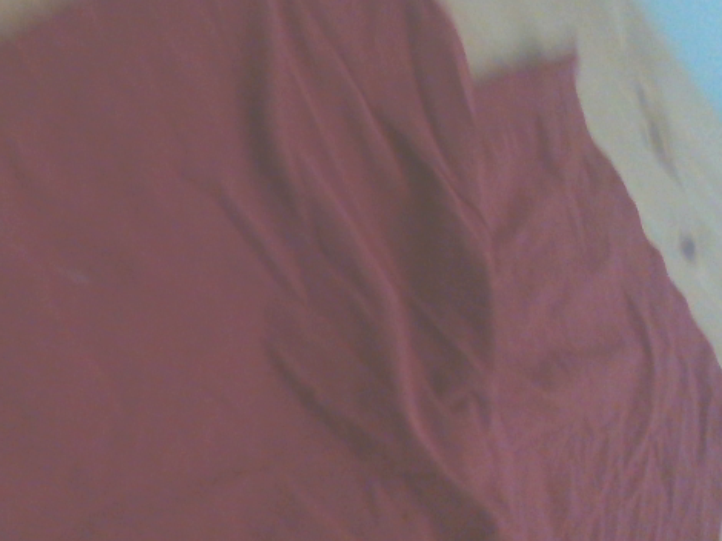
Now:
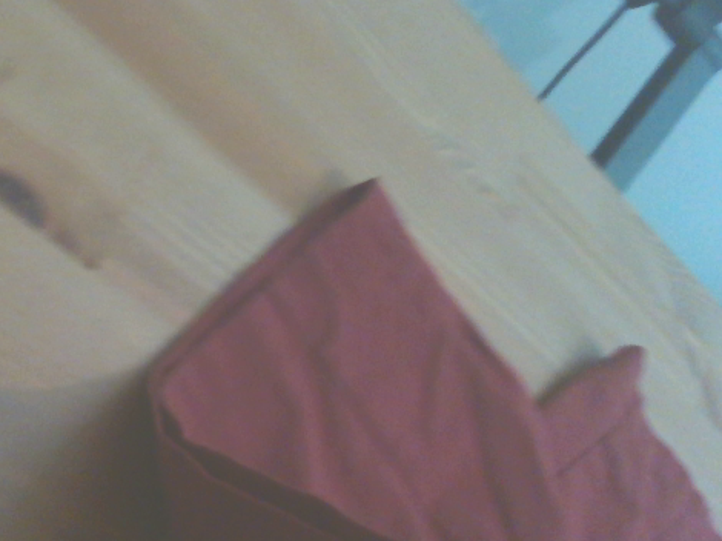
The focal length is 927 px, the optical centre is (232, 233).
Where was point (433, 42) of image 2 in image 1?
out of view
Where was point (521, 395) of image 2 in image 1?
[460, 62]
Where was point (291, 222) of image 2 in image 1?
out of view
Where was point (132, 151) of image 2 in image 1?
out of view
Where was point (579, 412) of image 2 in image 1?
[513, 89]
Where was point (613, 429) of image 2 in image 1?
[544, 110]
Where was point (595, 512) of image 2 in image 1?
[513, 160]
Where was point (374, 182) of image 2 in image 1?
out of view
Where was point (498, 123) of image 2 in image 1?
out of view
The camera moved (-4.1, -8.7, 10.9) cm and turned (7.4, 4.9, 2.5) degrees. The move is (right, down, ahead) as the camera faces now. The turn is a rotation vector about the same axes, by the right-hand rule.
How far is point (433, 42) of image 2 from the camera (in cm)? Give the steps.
Match in image 1: out of view, so can't triangulate
Depth ≈ 40.8 cm
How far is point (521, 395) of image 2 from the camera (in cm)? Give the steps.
Match in image 1: (460, 62)
Lens distortion: small
With the camera's turn undone = (460, 62) rotated by (-7.4, -4.9, -2.5) degrees = (370, 178)
Shift in y = 178 - 395 = -217 px
Pixels from centre = 178 - 233 = -55 px
Depth = (focal length × move down - pixels from centre × move ahead) / shift = (927 × (-8.7) - (-55) × 10.9) / (-217) = (-8064.9 - (-599.5)) / (-217) = -7465.4 / (-217) = 34.4 cm
